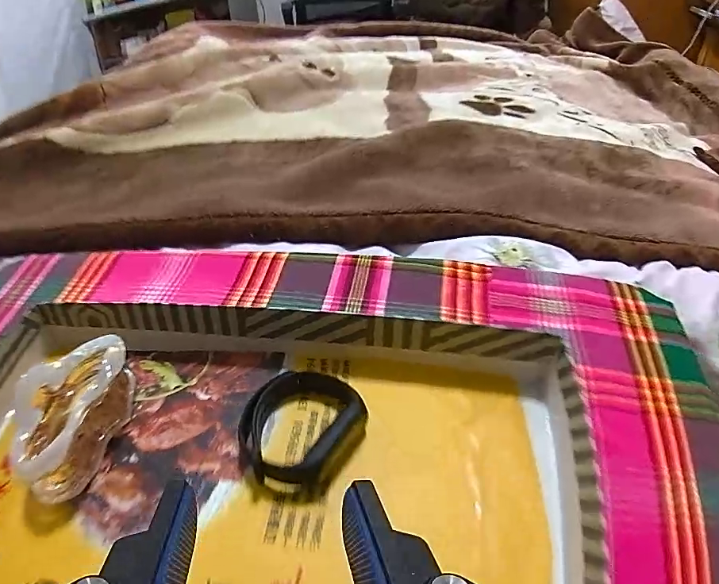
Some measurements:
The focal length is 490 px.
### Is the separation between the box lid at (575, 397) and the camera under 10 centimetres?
no

